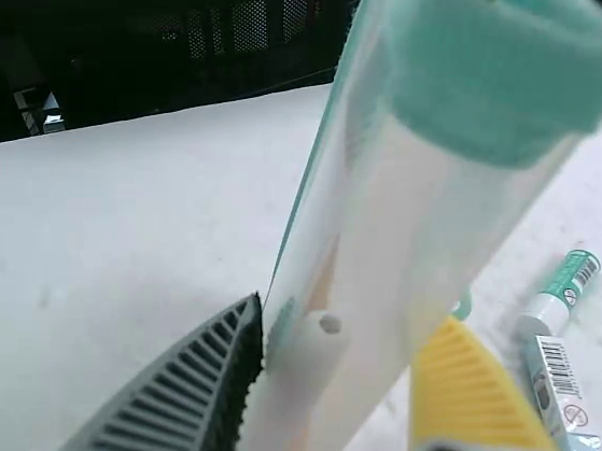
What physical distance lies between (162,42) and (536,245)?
482mm

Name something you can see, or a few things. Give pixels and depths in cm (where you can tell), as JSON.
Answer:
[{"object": "white tube", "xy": [555, 291], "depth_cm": 28.5}, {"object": "pouch", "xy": [400, 238]}, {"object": "barcoded stick", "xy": [555, 382], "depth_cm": 24.4}]

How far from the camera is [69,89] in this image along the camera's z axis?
0.619 meters

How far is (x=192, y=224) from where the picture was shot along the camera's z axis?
356mm

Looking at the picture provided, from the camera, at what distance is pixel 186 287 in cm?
31.1

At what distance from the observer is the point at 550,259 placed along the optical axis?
33.1 cm

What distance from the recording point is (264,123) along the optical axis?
461 mm

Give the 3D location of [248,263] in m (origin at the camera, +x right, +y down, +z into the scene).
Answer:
(-0.035, 0.025, 0.325)

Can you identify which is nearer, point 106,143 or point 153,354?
point 153,354

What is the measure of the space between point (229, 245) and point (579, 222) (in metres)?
0.253

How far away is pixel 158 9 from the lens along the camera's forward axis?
56.5 centimetres

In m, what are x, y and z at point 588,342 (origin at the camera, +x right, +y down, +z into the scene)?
(0.163, 0.066, 0.280)

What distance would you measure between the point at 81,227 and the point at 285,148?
179mm

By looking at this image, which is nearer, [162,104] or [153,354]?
[153,354]

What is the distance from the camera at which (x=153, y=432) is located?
76mm

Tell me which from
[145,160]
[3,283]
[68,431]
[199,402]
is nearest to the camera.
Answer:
[199,402]

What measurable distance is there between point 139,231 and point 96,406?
0.441ft

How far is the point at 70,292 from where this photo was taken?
1.023 feet
